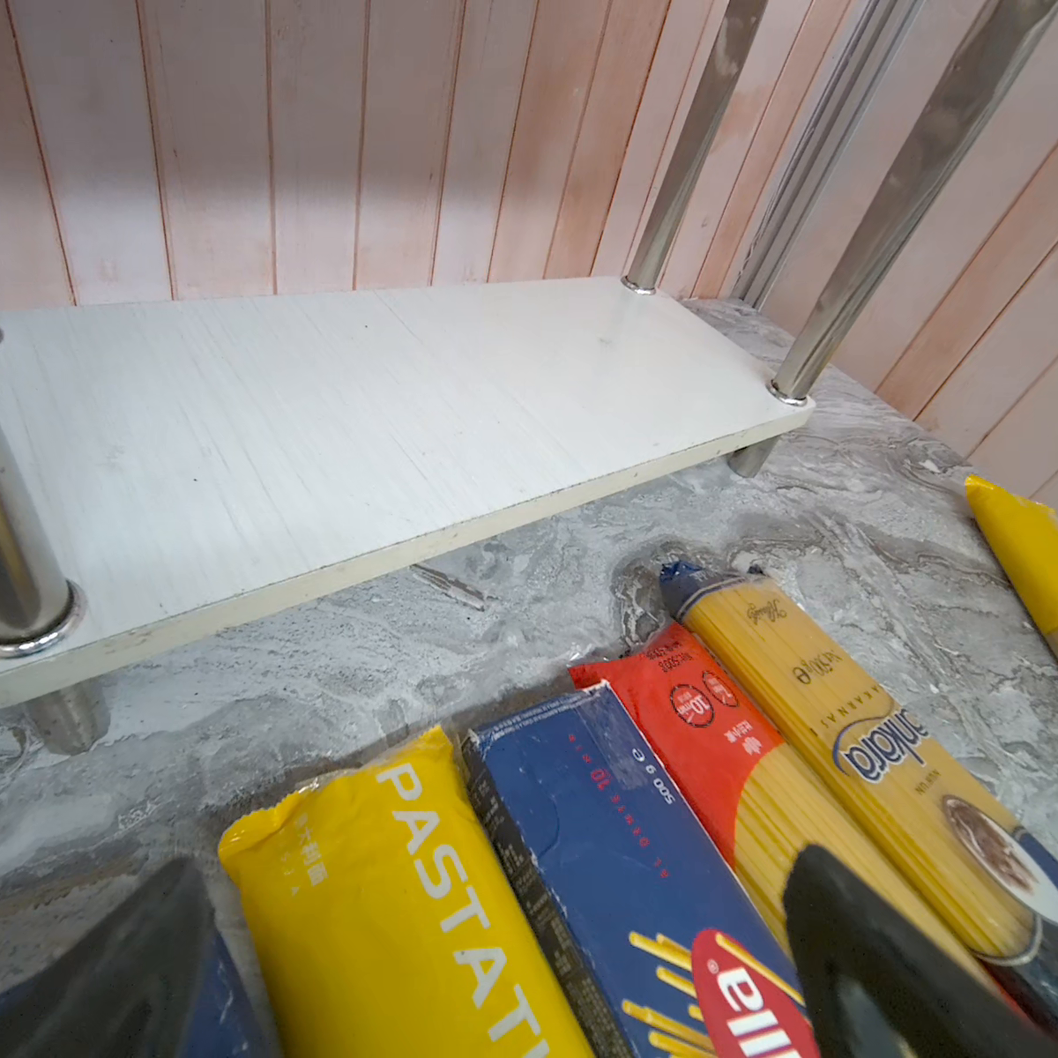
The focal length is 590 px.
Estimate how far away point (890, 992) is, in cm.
7.3
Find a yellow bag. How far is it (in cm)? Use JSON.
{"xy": [403, 964], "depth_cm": 17.7}
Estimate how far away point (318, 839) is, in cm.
19.6
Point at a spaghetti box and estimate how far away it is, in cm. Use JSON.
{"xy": [674, 967], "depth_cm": 18.5}
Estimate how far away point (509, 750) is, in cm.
22.4
